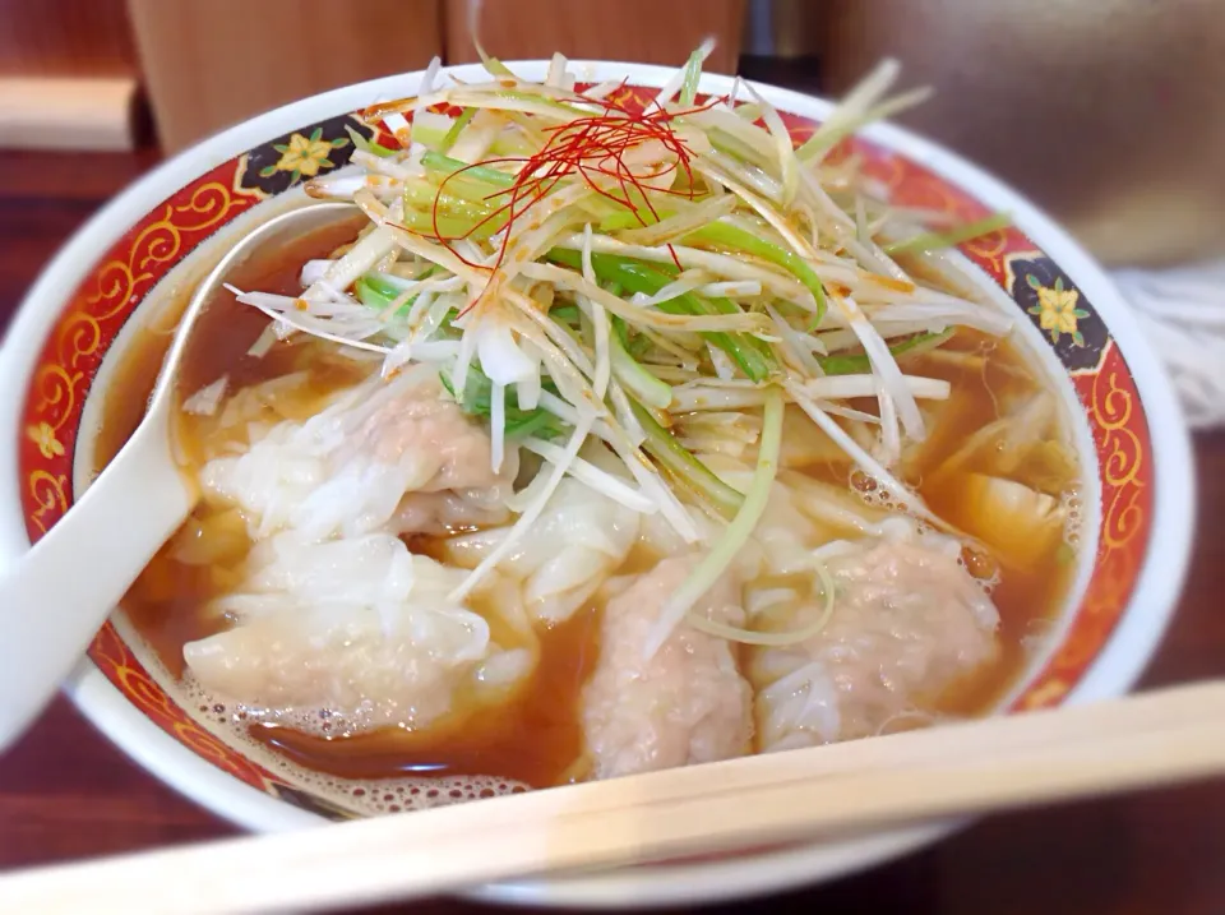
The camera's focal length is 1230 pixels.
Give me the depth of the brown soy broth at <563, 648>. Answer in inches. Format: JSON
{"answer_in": 8.5}
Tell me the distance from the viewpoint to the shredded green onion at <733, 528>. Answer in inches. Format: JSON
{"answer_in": 8.5}
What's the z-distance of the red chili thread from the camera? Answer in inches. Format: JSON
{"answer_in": 8.9}
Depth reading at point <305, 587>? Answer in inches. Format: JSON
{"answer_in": 8.4}
